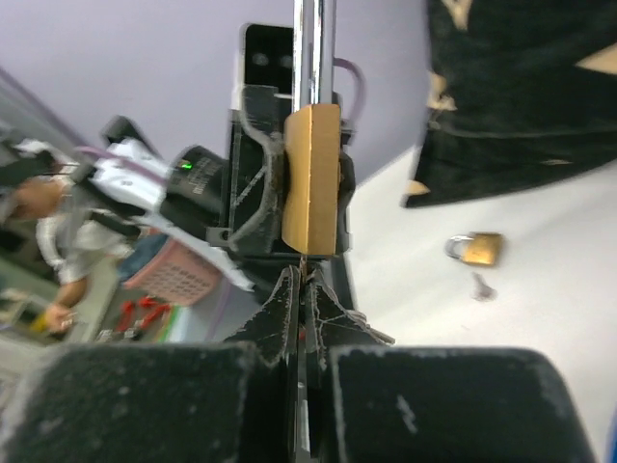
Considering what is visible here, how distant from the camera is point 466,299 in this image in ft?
1.602

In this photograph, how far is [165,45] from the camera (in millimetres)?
664

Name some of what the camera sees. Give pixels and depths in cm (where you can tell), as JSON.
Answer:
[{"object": "thin key", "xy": [304, 265]}, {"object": "padlock", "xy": [310, 188], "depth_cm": 10.8}]

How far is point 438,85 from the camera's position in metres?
0.596

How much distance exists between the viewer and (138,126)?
76.1 cm

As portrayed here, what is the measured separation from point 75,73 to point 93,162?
0.410 m

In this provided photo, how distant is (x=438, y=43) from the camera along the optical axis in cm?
52.1

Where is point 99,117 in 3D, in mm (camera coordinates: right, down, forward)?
(-416, -230, 744)

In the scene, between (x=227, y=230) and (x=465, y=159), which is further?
(x=465, y=159)

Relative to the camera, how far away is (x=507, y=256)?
483 millimetres

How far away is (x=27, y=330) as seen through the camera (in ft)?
13.610

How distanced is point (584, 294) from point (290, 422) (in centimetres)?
44.8

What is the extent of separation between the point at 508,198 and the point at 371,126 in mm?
342

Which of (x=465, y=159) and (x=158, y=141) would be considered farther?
(x=158, y=141)

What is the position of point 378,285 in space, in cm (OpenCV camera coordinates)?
(11.4, 8.5, 61.1)

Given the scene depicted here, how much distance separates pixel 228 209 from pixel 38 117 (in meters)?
0.718

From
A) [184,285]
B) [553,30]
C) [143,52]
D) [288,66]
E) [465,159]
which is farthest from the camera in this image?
[184,285]

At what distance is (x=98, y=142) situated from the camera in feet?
2.555
